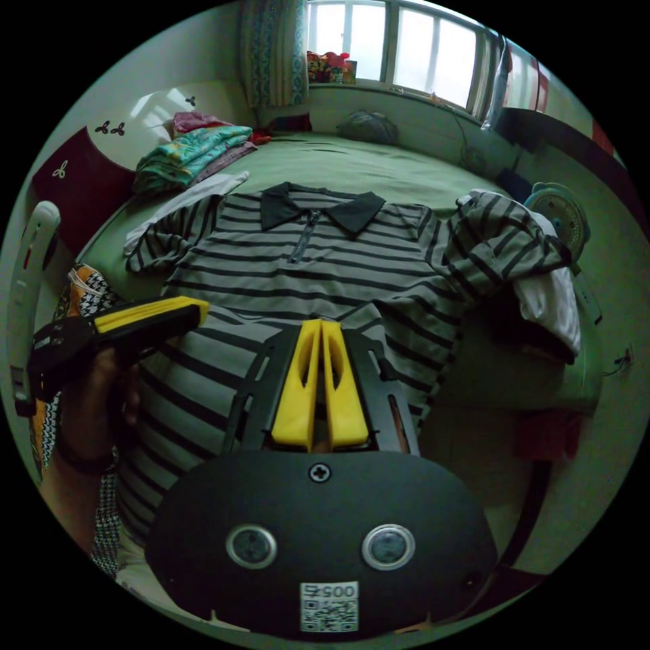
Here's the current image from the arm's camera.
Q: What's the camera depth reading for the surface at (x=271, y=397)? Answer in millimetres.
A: Its depth is about 71 millimetres.
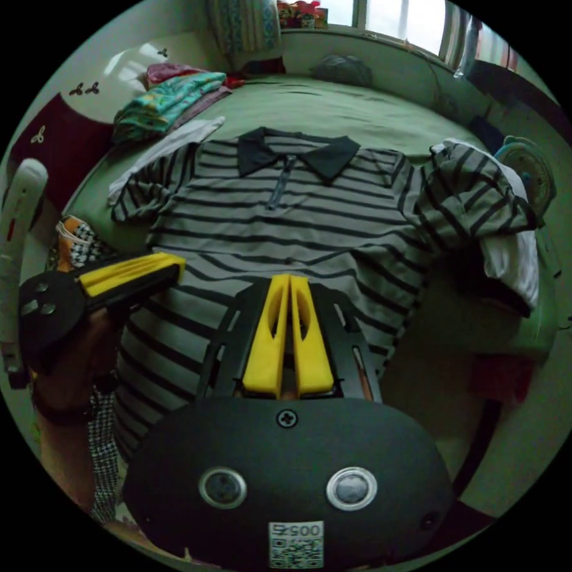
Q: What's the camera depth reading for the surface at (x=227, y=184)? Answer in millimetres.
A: Its depth is about 308 millimetres.
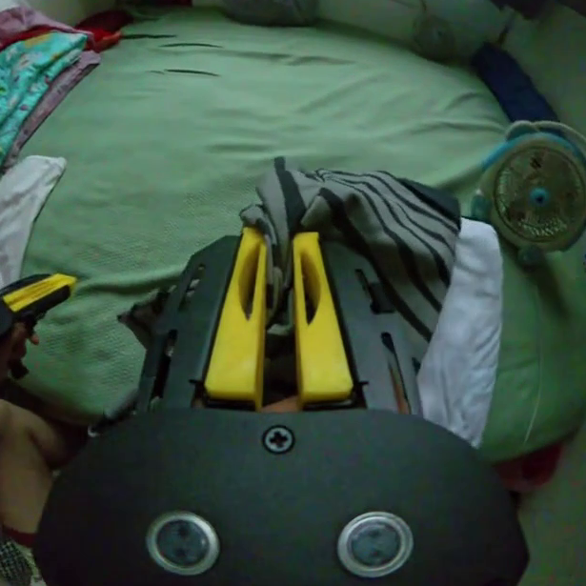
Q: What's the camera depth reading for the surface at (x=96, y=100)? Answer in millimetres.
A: Its depth is about 496 millimetres.
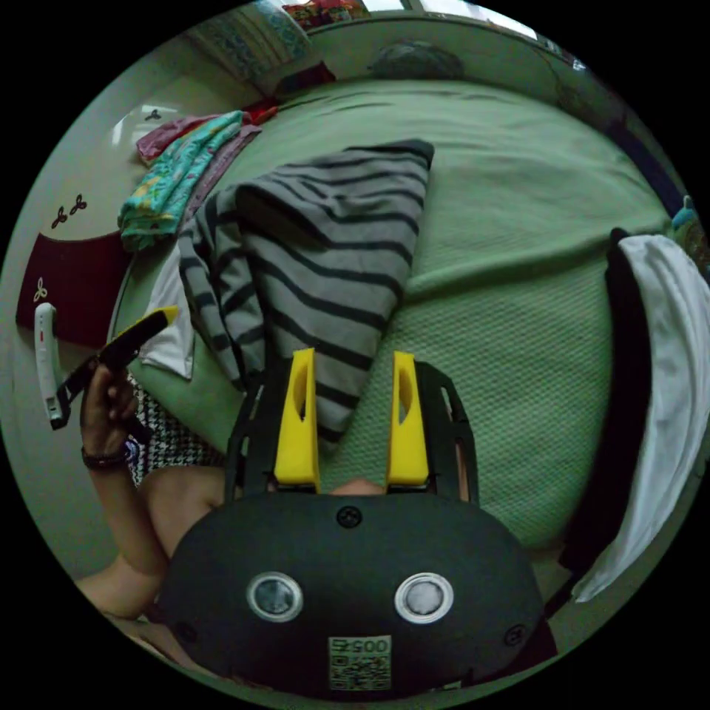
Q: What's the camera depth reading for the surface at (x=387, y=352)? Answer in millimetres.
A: Its depth is about 193 millimetres.
